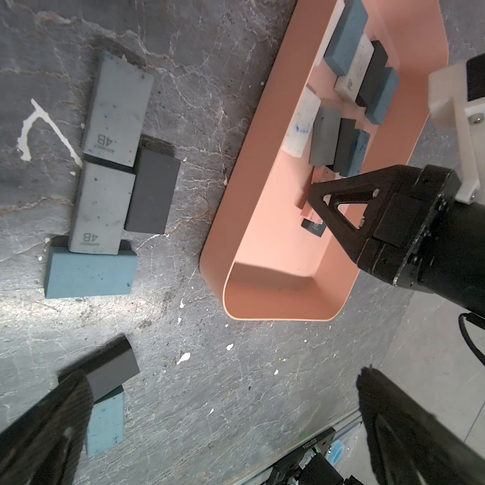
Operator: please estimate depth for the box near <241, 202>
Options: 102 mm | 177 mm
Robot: 177 mm
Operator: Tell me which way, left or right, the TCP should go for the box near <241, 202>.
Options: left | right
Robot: right
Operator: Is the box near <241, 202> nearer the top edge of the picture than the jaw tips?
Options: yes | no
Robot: yes
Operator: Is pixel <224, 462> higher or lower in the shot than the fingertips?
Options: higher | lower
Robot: lower
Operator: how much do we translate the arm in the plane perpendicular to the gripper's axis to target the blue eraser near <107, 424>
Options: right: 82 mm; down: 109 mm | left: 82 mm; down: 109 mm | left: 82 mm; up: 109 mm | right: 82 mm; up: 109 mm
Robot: left: 82 mm; down: 109 mm
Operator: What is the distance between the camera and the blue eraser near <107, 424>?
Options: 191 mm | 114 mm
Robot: 191 mm
